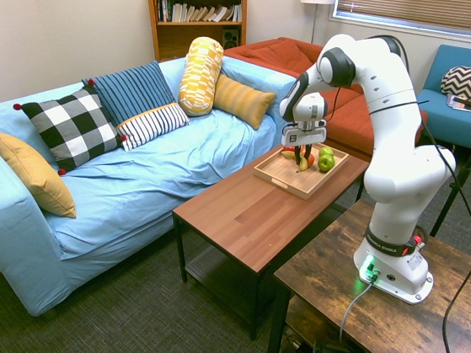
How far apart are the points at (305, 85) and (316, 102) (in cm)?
16.6
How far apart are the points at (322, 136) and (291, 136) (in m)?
0.15
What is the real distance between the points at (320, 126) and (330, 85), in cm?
35.4
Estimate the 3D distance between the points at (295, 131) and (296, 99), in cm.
23.6
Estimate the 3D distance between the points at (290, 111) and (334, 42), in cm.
32.0
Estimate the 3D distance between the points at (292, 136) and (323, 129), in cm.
14.1
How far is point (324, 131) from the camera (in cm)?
142.9
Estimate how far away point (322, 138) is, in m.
1.44
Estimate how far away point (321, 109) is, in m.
1.25
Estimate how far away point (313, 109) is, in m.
1.24
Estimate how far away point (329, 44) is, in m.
0.97
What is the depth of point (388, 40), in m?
0.87
